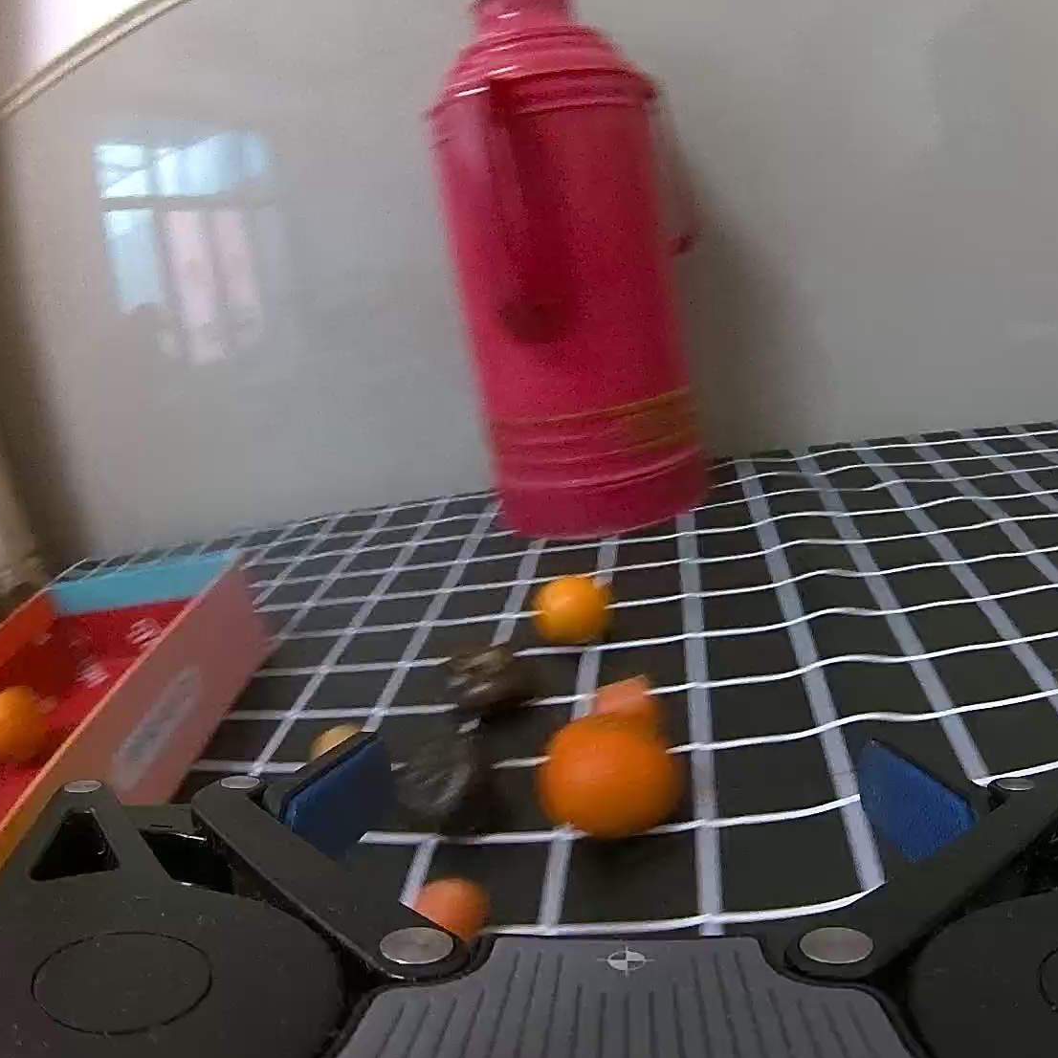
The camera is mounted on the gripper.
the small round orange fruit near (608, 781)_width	4.3 centimeters
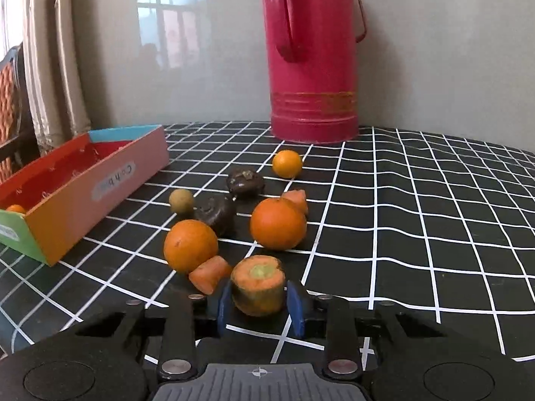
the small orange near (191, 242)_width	3.8 centimeters
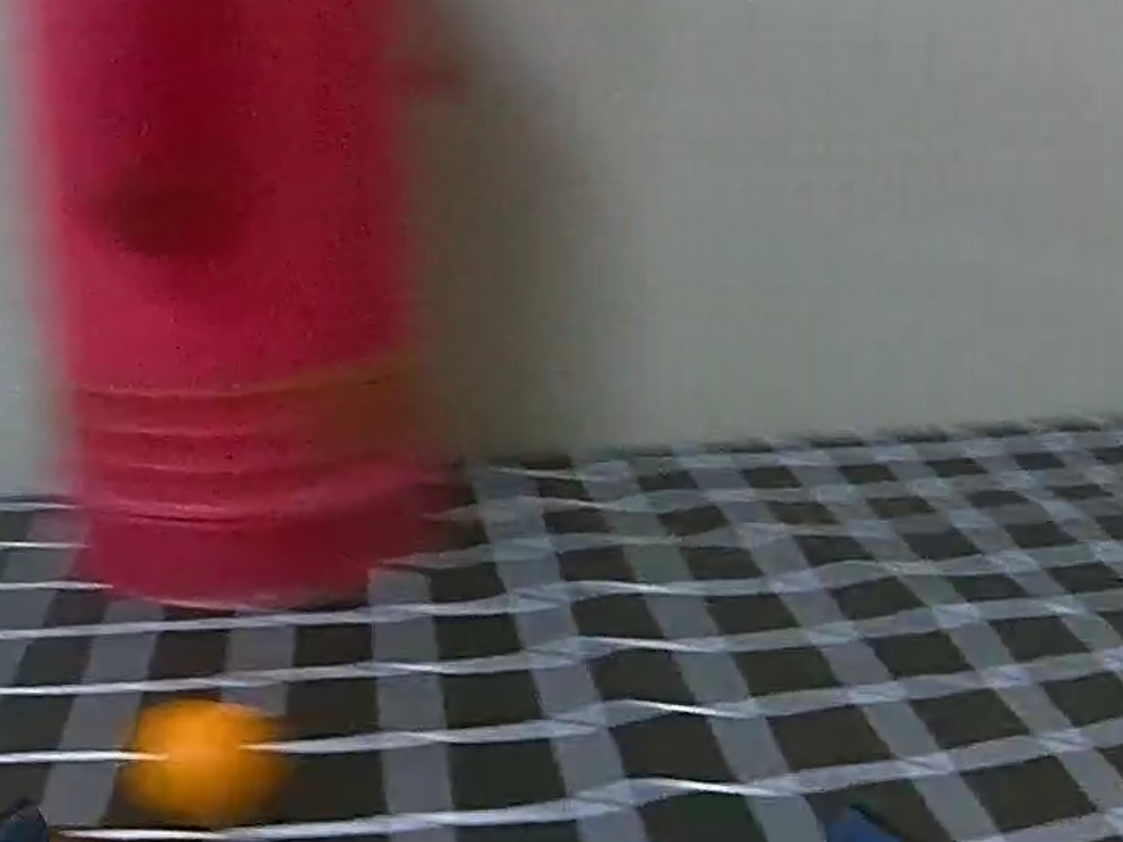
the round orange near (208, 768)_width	3.9 centimeters
